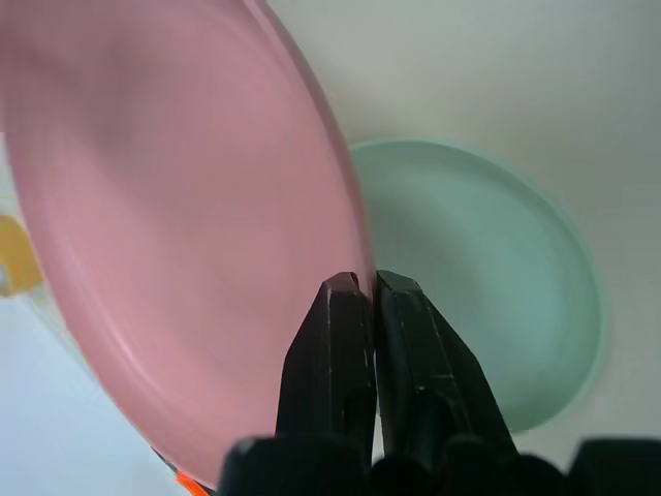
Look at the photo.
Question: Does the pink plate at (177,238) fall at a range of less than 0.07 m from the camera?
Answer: No.

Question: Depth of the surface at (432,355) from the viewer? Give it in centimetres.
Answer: Around 6.9 cm.

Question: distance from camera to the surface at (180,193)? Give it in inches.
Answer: Around 6.1 in.

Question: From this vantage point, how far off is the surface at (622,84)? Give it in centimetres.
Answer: Around 15.3 cm.

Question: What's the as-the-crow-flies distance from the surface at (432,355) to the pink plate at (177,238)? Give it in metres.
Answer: Around 0.128 m.

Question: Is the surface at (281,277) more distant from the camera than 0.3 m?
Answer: No.

